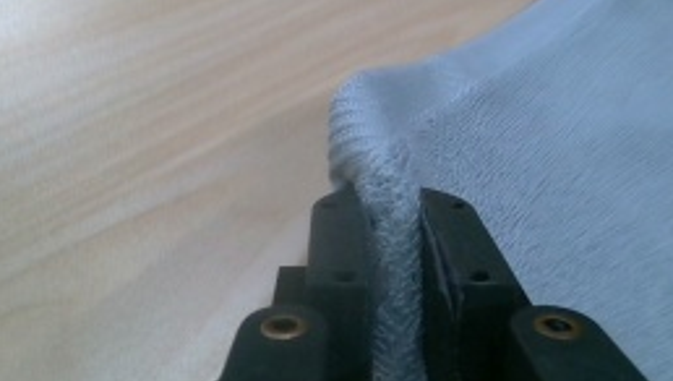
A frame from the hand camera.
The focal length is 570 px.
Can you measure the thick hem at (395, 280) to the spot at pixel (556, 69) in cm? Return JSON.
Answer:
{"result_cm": 14.4}
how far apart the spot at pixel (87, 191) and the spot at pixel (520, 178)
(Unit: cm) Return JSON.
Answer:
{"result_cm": 12.4}
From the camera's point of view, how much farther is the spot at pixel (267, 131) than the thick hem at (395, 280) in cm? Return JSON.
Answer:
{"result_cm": 6.9}
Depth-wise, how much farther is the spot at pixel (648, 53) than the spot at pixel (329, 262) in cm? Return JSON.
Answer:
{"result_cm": 14.6}
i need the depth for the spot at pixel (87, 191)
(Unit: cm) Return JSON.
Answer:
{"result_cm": 14.1}
